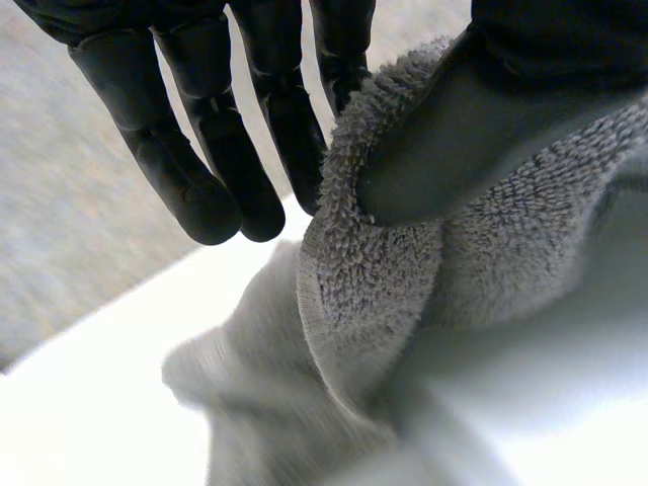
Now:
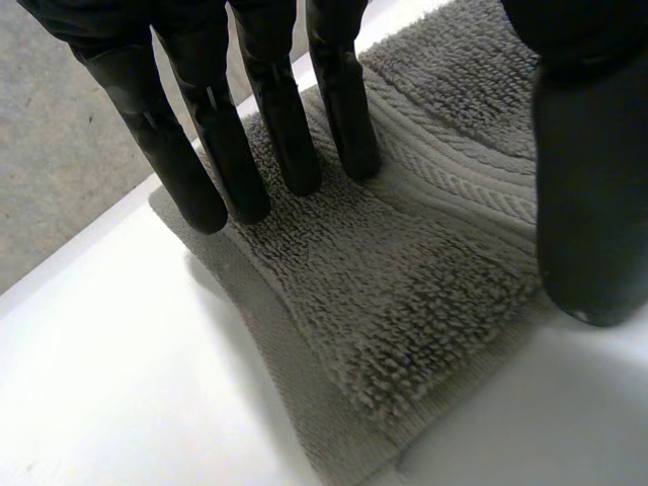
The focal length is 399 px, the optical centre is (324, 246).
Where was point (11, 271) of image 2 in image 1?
[86, 309]
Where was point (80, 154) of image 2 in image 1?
[154, 227]
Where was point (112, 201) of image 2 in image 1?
[170, 265]
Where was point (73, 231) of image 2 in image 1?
[136, 284]
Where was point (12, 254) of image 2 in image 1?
[90, 296]
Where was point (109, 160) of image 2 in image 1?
[174, 234]
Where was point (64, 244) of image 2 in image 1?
[127, 293]
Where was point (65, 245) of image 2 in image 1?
[128, 295]
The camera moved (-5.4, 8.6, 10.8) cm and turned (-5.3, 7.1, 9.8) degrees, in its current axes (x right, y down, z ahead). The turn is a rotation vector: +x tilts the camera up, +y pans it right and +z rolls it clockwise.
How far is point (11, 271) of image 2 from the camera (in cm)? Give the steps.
In image 1: (86, 309)
Lens distortion: small
Corrected for the turn = (86, 309) rotated by (5.3, -7.1, -9.8) degrees = (31, 322)
Disparity in y = 322 − 271 = 51 px
Pixels from centre = 322 − 246 = 76 px
Depth = (focal length × move down − pixels from centre × move ahead) / disparity = (399 × 8.6 − 76 × 10.8) / 51 = (3431.4 − 820.8) / 51 = 2610.6 / 51 = 51.2 cm
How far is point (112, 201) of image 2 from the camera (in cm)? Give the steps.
In image 1: (170, 265)
Lens distortion: small
Corrected for the turn = (170, 265) rotated by (5.3, -7.1, -9.8) degrees = (114, 260)
Disparity in y = 260 − 201 = 59 px
Pixels from centre = 260 − 246 = 14 px
Depth = (focal length × move down − pixels from centre × move ahead) / disparity = (399 × 8.6 − 14 × 10.8) / 59 = (3431.4 − 151.2) / 59 = 3280.2 / 59 = 55.6 cm
